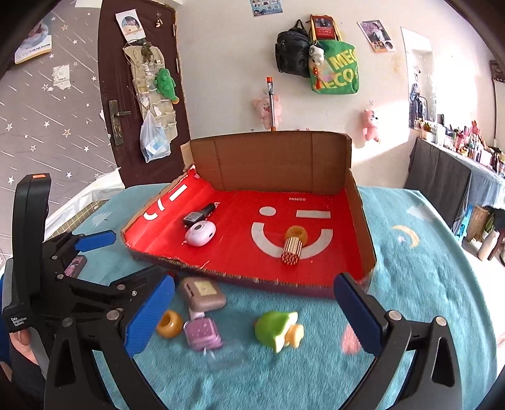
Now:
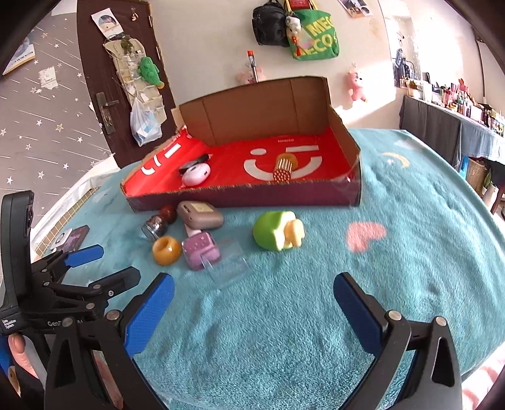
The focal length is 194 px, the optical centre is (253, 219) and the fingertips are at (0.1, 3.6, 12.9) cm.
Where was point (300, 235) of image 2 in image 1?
[300, 337]
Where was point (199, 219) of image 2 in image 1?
[202, 304]
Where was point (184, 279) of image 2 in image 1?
[186, 357]
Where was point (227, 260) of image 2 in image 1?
[228, 350]
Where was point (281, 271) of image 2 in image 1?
[277, 367]
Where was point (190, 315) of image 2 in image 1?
[191, 392]
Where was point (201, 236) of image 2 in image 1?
[204, 322]
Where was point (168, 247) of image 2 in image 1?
[170, 324]
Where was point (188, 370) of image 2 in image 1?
out of view
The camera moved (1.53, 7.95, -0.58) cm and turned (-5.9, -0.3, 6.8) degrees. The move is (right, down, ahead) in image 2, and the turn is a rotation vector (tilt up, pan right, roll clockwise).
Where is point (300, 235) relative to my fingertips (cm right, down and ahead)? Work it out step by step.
Same point in image 1: (300, 337)
Lens distortion: too large to triangulate
Estimated depth ≈ 17.6 cm
Right of the camera = (x - centre x) × depth / focal length = (300 - 253) × 17.6 / 194 = 4.3 cm
Down from the camera = (y - centre y) × depth / focal length = (235 - 219) × 17.6 / 194 = 1.5 cm
Offset = (right, down, depth) - fingertips = (4.3, 1.5, 17.6) - (0.1, 3.6, 12.9) = (4.2, -2.1, 4.7) cm
Is that point where the fingertips would close? no
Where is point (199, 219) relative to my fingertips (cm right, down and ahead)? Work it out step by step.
Same point in image 1: (202, 304)
Lens distortion: too large to triangulate
Estimated depth ≈ 20.8 cm
Right of the camera = (x - centre x) × depth / focal length = (199 - 253) × 20.8 / 194 = -5.8 cm
Down from the camera = (y - centre y) × depth / focal length = (219 - 219) × 20.8 / 194 = 0.0 cm
Offset = (right, down, depth) - fingertips = (-5.8, 0.0, 20.8) - (0.1, 3.6, 12.9) = (-5.9, -3.6, 7.9) cm
Is that point where the fingertips would close? no
